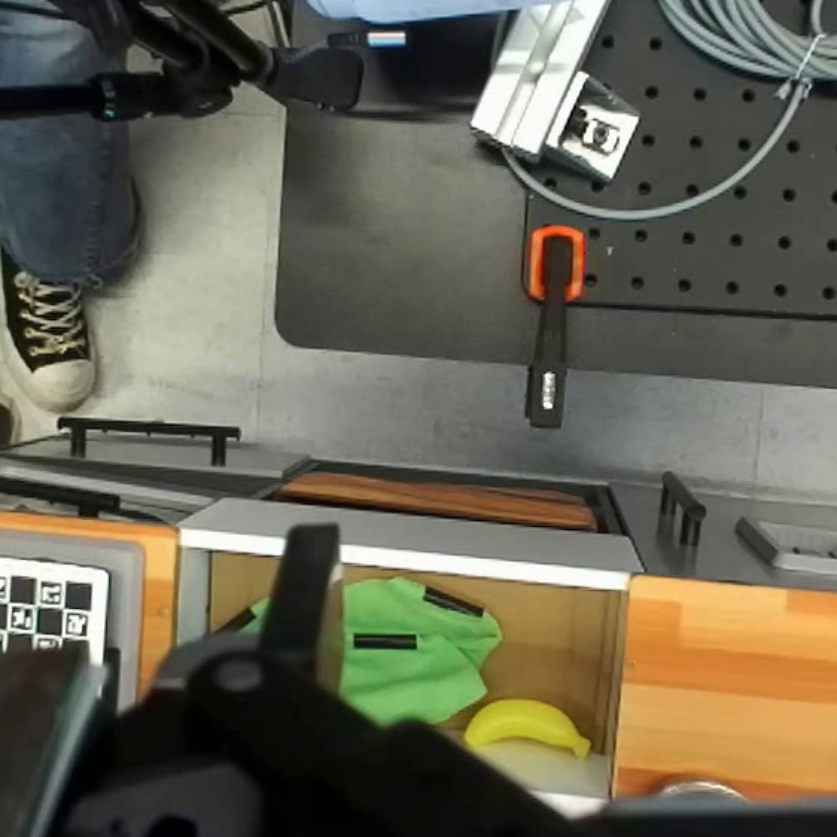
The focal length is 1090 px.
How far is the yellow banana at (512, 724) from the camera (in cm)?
85.0
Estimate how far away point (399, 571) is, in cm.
85.6
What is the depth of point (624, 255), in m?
0.59
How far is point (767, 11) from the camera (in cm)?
56.5
